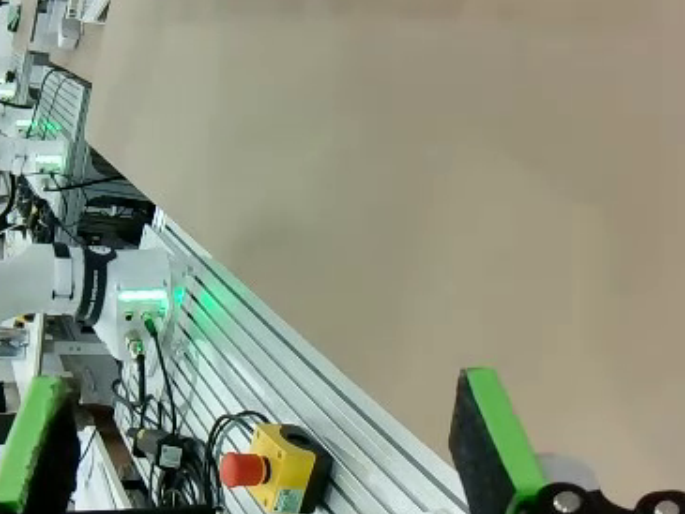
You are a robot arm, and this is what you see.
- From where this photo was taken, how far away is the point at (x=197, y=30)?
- 28.5 in
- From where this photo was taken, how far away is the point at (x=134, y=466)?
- 47.3 in
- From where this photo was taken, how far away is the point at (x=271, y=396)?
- 32.2 in
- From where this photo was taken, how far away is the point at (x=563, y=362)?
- 12.2 in
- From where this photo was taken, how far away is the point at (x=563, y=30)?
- 12.6 in
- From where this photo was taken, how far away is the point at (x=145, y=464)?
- 43.0 in
